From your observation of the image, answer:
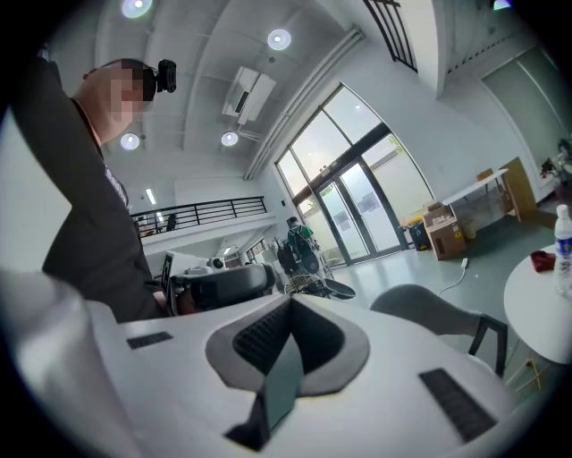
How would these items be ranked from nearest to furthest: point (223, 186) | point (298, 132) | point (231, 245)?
point (298, 132), point (223, 186), point (231, 245)

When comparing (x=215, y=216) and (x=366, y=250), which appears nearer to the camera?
(x=366, y=250)

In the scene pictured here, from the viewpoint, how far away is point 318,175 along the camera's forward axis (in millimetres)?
3468

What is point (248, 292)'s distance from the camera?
0.114m

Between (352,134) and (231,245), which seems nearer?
(352,134)

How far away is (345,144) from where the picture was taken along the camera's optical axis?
2825mm

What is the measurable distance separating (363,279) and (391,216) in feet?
4.799

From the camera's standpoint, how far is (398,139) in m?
1.943

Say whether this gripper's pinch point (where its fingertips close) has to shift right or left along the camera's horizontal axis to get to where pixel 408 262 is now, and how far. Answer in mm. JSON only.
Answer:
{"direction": "right", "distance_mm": 2085}

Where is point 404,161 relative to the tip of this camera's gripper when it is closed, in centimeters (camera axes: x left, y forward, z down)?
(-230.3, 195.8, -141.2)

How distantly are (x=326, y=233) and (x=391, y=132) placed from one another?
291.4 cm

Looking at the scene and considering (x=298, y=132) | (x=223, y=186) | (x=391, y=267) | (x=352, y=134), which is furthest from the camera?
(x=223, y=186)

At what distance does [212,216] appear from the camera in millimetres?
4002

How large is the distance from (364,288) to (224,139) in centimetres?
490.8

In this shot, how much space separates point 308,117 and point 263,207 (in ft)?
11.076

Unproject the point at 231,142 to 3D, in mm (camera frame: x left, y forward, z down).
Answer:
(1736, 3388, -2536)

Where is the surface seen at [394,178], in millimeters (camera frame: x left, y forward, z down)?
(-2171, 2303, -1052)

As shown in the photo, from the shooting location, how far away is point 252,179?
5203 mm

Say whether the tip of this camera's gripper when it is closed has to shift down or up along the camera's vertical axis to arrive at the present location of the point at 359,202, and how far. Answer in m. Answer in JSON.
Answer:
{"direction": "up", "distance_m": 0.681}

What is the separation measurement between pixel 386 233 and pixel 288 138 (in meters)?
3.828

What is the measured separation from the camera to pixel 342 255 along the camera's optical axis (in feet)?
11.630

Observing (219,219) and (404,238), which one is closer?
(404,238)

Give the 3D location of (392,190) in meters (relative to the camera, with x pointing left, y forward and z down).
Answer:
(-2.158, 2.388, -0.800)

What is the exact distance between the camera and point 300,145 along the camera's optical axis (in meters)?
3.738

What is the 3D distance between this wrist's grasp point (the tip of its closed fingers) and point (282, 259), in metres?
3.762

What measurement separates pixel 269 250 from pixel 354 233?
8.942ft

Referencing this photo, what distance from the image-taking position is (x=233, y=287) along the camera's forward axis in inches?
4.52
